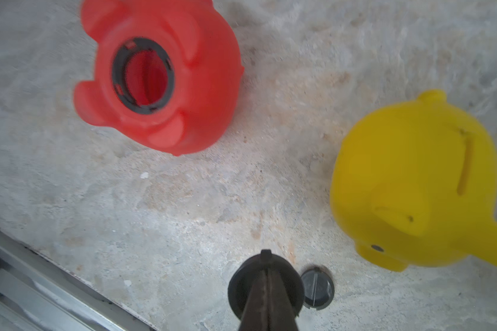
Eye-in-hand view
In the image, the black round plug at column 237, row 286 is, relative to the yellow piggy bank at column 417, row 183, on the left.
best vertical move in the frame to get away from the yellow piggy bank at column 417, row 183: down
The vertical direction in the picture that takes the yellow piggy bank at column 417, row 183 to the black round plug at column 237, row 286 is down.
